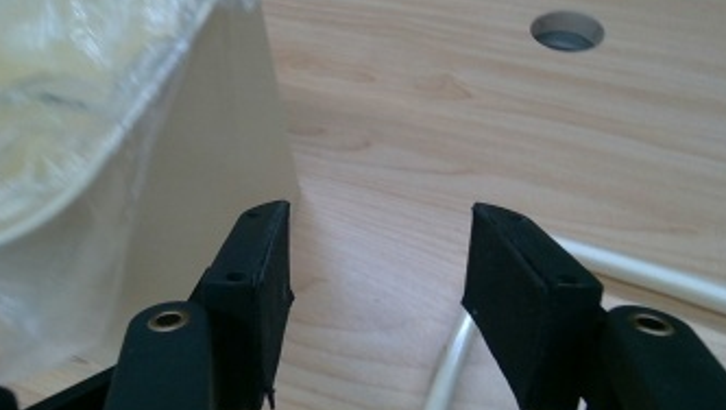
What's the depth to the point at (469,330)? 22.3 cm.
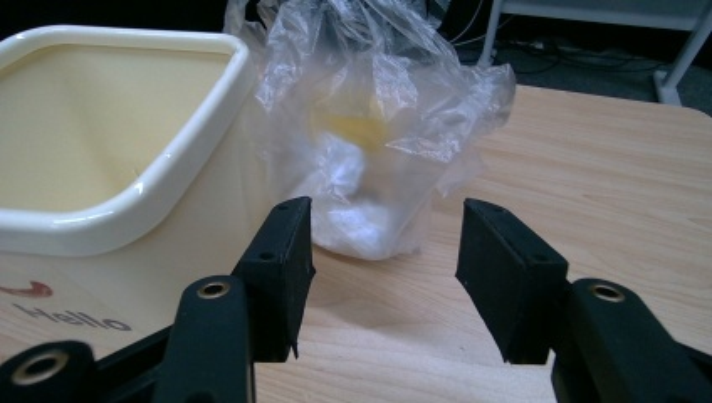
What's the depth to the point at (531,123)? 38.8 cm.
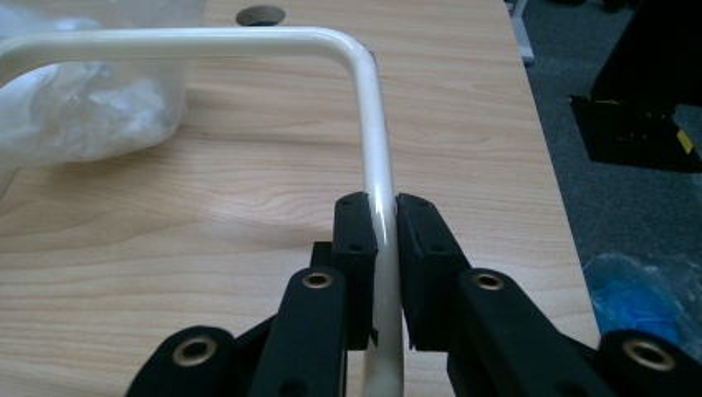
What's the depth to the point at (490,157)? 24.5 cm.
